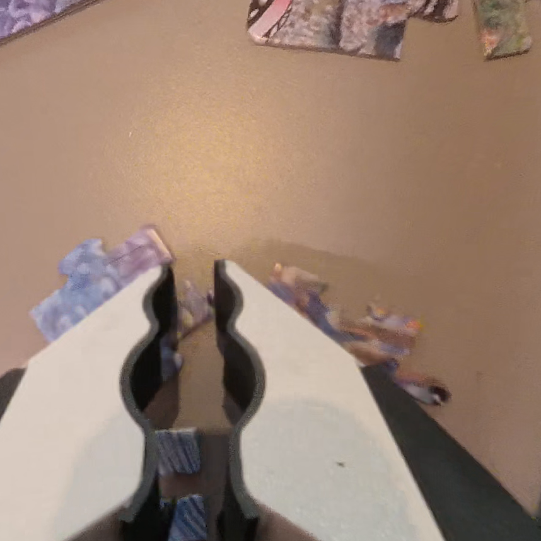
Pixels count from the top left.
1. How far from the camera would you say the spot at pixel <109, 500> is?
The depth is 2.5 in.
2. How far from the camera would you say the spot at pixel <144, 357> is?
The depth is 3.8 in.
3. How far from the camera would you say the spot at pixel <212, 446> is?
The depth is 5.8 in.
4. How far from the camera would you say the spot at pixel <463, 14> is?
The depth is 6.7 in.
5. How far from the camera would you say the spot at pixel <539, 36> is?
The depth is 6.8 in.
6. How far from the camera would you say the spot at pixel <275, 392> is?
The depth is 3.5 in.
